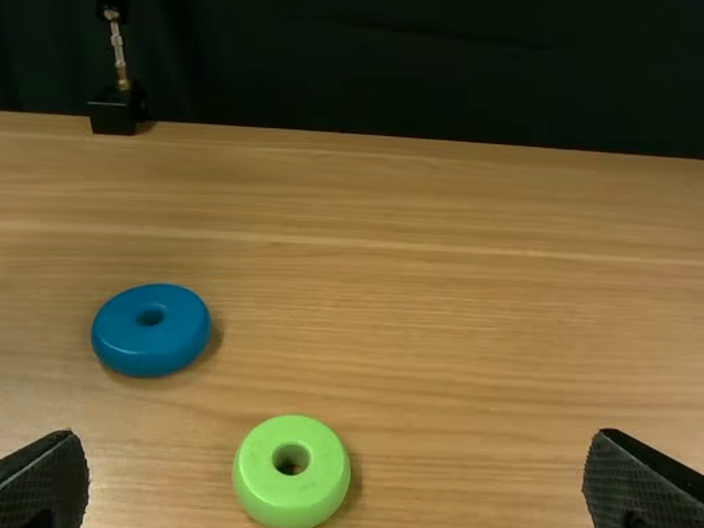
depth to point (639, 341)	355 millimeters
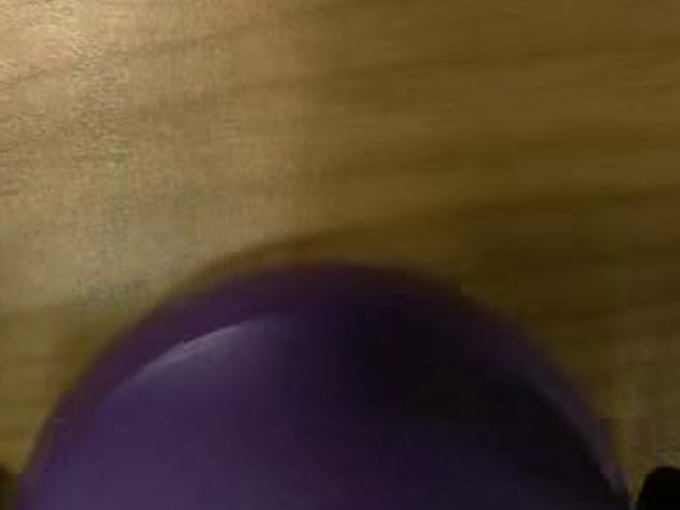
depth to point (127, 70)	81 millimeters
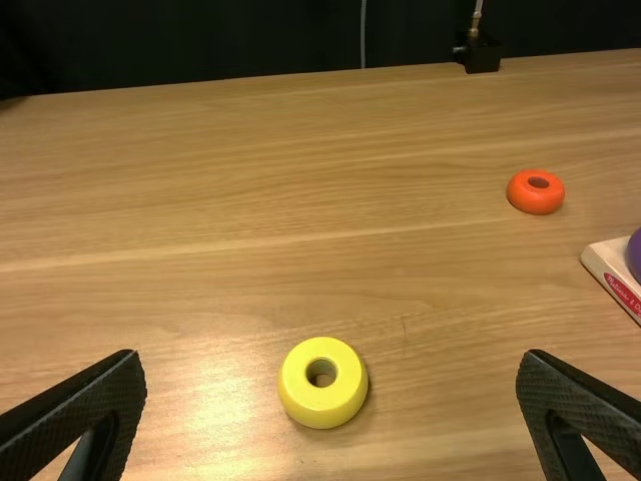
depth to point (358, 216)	329 millimeters
